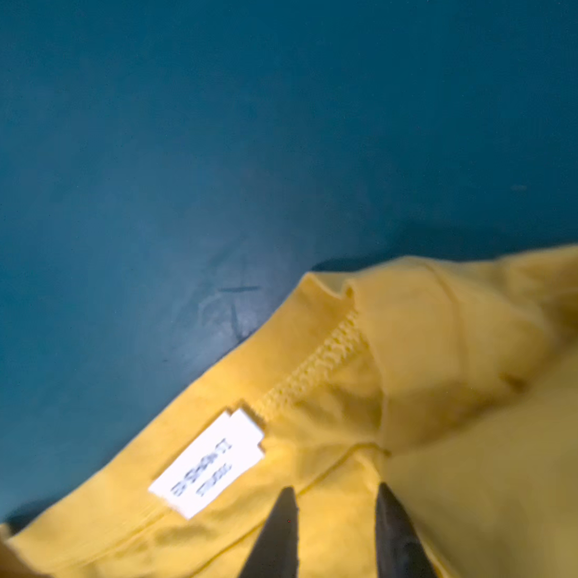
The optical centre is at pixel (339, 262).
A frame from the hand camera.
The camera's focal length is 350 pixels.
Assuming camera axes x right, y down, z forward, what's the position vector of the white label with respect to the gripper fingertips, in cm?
-3.4, 0.0, 1.3
